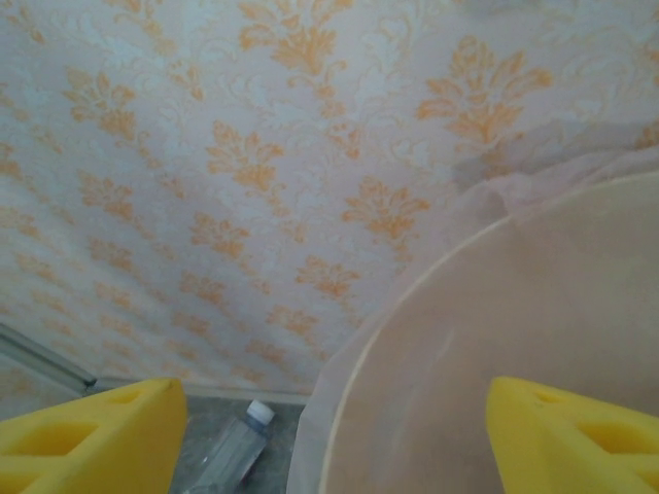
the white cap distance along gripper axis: 0.28 m
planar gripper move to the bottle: 0.12 m left; 0.36 m down
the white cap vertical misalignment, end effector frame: 0.33 m down
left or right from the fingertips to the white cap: left
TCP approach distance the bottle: 0.24 m
